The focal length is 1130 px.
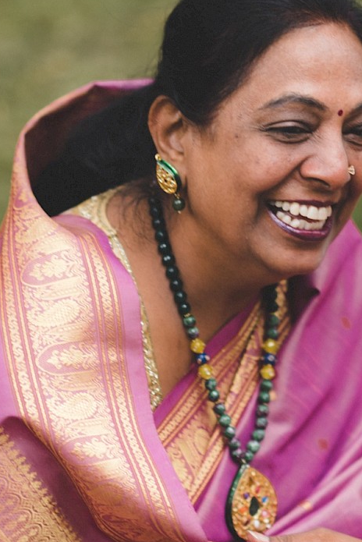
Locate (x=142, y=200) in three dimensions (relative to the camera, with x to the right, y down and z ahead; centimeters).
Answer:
(-8, -15, 248)

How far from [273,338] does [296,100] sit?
600 millimetres

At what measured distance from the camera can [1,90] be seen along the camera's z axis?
5662 mm

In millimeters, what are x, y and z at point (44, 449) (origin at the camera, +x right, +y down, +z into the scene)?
(-258, 339, 2172)

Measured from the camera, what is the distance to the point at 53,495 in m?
2.19

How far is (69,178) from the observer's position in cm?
262

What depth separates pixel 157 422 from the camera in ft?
7.69

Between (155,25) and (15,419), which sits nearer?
(15,419)

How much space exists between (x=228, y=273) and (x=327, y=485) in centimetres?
54

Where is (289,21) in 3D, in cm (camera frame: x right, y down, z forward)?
(21, -49, 221)

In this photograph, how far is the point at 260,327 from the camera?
8.38 feet

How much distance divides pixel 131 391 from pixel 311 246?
1.52ft

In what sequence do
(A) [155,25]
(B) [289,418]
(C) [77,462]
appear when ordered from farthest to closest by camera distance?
(A) [155,25]
(B) [289,418]
(C) [77,462]

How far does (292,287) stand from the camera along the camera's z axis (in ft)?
8.55

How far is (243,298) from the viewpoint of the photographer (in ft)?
8.19

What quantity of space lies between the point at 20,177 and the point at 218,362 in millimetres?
579

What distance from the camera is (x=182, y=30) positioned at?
2342mm

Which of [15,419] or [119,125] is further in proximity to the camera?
[119,125]

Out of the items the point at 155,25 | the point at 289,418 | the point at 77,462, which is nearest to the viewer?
the point at 77,462

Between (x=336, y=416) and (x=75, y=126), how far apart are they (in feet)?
2.98

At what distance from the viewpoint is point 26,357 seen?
7.14 ft

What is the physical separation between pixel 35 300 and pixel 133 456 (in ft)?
1.17

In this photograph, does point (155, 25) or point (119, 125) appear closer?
point (119, 125)
